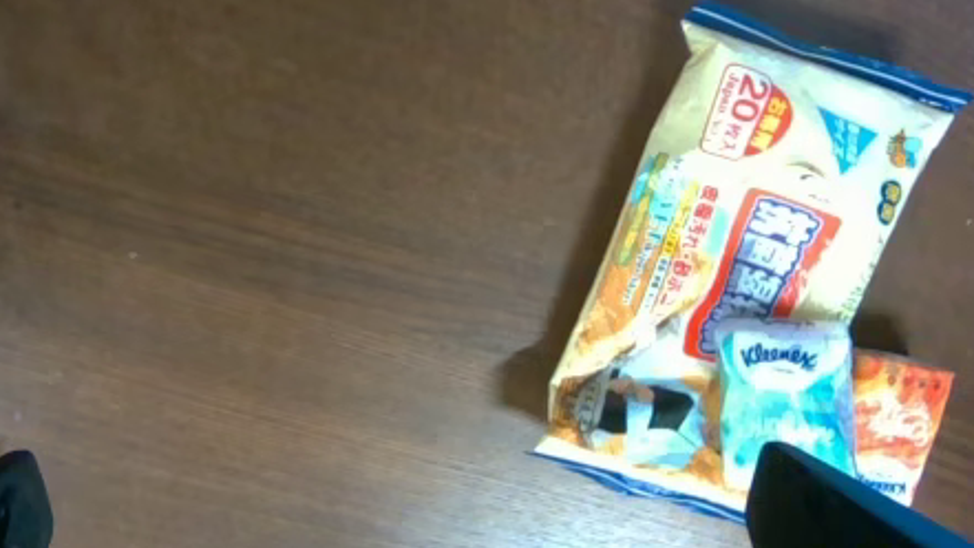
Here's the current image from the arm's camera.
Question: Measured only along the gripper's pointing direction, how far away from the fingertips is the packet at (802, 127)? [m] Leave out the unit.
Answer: 0.234

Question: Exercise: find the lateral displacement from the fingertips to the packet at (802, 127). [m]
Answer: right by 0.176

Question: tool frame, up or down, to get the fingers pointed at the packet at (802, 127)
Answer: down

